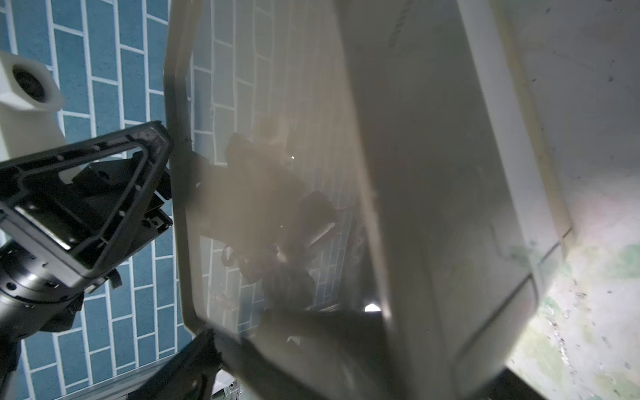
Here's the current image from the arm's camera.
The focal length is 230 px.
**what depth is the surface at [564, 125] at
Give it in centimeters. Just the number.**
16.7

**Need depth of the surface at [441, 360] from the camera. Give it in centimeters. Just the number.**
7.7

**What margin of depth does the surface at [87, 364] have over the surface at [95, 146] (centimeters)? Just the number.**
38.7

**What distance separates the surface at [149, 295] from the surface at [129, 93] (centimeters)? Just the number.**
41.5

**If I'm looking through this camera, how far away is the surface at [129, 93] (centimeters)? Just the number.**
46.2

